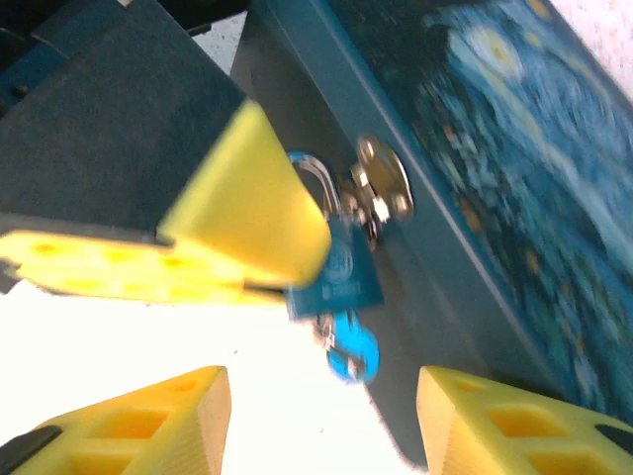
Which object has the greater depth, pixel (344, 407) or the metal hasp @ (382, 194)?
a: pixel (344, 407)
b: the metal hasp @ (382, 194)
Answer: a
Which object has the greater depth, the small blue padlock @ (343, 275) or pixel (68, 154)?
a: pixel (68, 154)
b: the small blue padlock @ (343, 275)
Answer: b
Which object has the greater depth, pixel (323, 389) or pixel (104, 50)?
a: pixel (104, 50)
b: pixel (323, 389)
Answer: b
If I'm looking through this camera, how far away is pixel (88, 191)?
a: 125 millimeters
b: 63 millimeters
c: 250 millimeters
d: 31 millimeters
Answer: b
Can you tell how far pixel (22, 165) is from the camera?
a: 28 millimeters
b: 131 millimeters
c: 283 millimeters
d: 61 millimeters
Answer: d
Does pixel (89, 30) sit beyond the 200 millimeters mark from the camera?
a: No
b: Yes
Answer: a
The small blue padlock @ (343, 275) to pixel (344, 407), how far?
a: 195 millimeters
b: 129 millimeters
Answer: b
